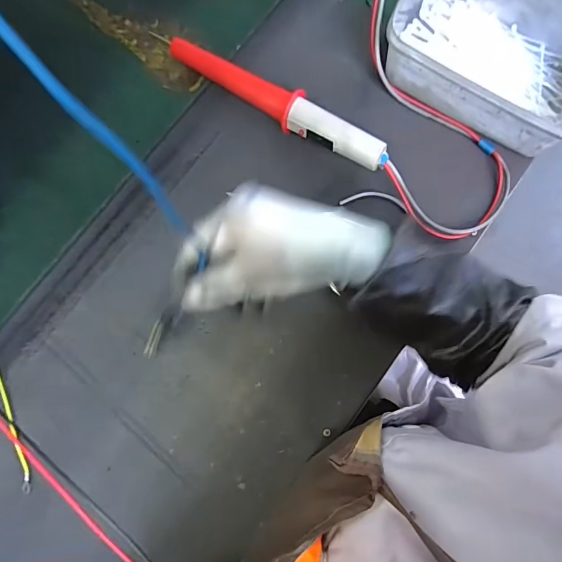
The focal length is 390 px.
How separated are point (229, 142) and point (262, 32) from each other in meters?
0.14

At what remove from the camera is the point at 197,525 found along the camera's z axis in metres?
0.39

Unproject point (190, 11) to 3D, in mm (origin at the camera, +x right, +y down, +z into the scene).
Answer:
(-97, -303, 504)

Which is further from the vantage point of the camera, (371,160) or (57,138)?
(57,138)

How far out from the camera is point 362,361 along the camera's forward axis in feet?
1.34

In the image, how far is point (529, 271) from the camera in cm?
131.4

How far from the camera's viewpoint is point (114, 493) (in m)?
0.40

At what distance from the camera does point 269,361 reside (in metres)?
0.42

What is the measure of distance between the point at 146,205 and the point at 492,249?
1.33 m

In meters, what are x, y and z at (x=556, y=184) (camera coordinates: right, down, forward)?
(0.891, -0.312, 1.176)

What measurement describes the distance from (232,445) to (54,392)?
18.2 cm

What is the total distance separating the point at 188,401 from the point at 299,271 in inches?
9.30

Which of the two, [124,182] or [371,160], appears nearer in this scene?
[371,160]

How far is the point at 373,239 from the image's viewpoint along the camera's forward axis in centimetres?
25.9

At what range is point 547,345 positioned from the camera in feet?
0.83

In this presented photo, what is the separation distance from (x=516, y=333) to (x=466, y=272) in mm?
62

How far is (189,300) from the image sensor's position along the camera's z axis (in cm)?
29.8

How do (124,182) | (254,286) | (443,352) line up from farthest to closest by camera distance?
(124,182)
(443,352)
(254,286)

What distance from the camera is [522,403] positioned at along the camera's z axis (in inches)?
7.82

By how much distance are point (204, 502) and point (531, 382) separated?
0.34 metres

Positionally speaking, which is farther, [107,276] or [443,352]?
[107,276]

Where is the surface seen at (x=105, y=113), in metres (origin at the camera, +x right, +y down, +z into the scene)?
(-0.187, -0.181, 0.494)

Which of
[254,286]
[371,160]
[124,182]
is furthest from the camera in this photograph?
[124,182]
